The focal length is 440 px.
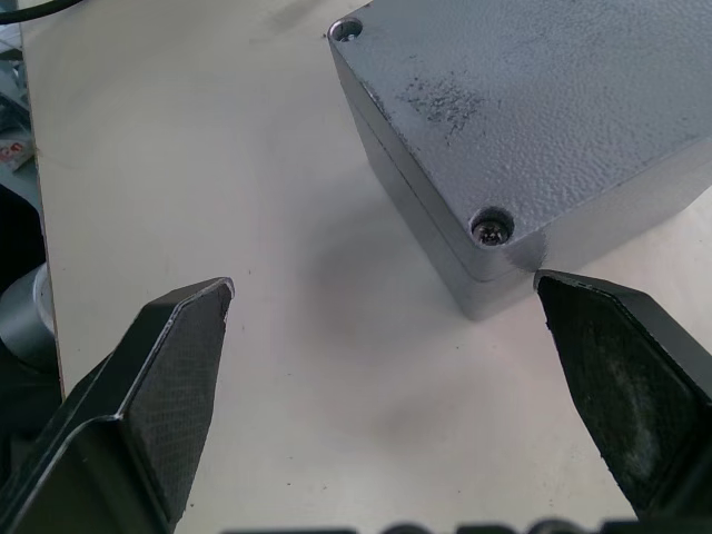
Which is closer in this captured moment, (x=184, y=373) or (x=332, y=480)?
(x=184, y=373)

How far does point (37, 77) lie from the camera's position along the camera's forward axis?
25.8 cm

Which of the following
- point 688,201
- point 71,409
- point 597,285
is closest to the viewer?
point 71,409

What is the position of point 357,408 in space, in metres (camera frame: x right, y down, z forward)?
(0.000, 0.049, 0.147)

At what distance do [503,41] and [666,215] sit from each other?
0.257ft

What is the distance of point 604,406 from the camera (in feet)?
0.249

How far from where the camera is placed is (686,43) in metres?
0.092

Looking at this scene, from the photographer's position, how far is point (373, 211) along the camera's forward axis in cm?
17.1

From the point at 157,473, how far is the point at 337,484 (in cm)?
9.1

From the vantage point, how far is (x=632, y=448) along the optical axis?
0.069m

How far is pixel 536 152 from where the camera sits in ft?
0.294

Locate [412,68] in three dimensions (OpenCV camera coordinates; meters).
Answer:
(0.013, -0.047, 0.105)

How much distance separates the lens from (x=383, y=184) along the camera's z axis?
16.2 centimetres

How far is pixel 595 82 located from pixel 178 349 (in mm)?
99

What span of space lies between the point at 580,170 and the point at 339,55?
0.066 metres

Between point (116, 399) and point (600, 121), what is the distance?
10.1cm

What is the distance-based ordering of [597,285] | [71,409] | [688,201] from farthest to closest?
1. [688,201]
2. [597,285]
3. [71,409]

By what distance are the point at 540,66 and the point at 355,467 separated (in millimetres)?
127

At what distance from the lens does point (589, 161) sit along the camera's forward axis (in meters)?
0.086

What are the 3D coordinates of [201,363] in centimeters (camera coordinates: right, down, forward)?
(-2.9, 1.9, 8.1)

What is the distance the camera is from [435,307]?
15.2 cm

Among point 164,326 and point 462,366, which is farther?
point 462,366

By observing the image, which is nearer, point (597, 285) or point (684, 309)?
point (597, 285)
